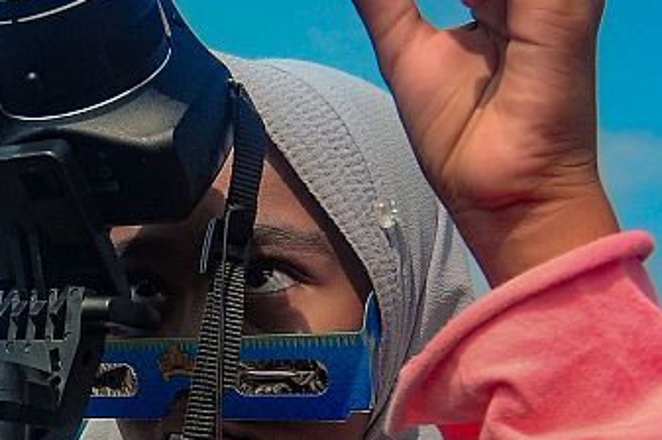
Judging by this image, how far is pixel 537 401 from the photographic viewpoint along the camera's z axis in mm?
915

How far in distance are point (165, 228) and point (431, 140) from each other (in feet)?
1.17

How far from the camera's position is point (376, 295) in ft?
4.37

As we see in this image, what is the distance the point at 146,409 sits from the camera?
1.27m

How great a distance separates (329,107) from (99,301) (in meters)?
0.59

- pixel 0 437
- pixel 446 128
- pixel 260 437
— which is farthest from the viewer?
pixel 260 437

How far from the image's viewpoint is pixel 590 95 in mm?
979

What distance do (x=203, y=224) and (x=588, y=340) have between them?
19.2 inches

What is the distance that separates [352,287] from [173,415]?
0.76ft

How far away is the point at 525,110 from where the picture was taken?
3.18 ft

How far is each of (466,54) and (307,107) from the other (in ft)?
1.33

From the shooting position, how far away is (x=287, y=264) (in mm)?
1323

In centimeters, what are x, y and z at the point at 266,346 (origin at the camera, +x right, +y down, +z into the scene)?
(-6, 12, 118)

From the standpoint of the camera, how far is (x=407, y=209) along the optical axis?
145cm

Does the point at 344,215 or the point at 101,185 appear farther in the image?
the point at 344,215

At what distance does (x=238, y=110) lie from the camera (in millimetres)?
1124

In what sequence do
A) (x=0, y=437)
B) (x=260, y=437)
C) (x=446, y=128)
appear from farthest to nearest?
(x=260, y=437), (x=446, y=128), (x=0, y=437)

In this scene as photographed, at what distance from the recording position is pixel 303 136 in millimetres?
1376

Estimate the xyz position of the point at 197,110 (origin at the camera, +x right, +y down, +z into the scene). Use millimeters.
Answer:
(-106, -86, 1016)

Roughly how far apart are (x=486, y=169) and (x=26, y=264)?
1.16ft

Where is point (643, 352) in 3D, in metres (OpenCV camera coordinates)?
(0.22, 0.10, 0.93)

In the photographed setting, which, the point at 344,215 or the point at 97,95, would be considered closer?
the point at 97,95

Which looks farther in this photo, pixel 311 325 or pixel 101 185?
pixel 311 325
